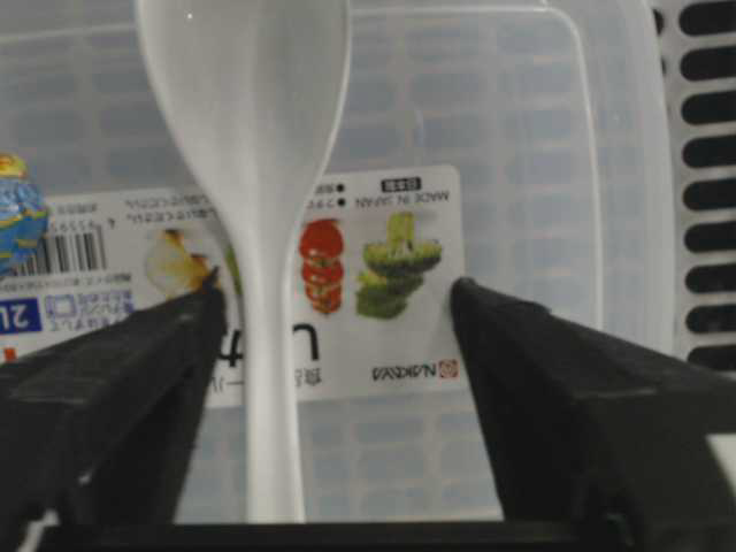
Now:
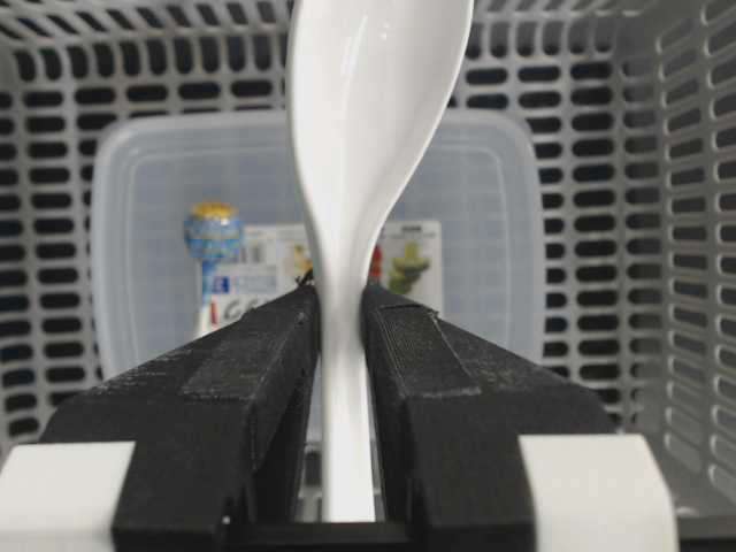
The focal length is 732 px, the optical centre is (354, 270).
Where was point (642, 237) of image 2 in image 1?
out of view
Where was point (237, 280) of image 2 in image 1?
[54, 303]
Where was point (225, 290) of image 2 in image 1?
[32, 325]
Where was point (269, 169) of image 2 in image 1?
[99, 74]
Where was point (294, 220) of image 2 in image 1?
[158, 178]
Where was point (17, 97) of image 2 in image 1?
out of view
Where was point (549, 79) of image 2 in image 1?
out of view
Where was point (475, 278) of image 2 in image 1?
[532, 279]
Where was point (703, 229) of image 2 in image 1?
out of view
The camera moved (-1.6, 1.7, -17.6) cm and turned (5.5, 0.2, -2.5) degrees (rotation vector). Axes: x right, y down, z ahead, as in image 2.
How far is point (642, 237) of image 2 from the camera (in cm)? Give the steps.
In image 1: out of view, so can't triangulate
Depth by eye ≈ 43.0 cm
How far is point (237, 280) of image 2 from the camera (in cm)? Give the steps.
In image 1: (54, 303)
Lens distortion: small
With the camera's turn undone = (54, 303) rotated by (-5.5, -0.2, 2.5) degrees = (46, 361)
Shift in x = 46 - 237 = -191 px
Pixels from centre = 46 - 354 = -308 px
Depth = (focal length · move right - pixels from centre · move ahead) / shift = (732 · (-1.6) - (-308) · (-17.6)) / (-191) = (-1171.2 - 5420.8) / (-191) = -6592 / (-191) = 34.5 cm
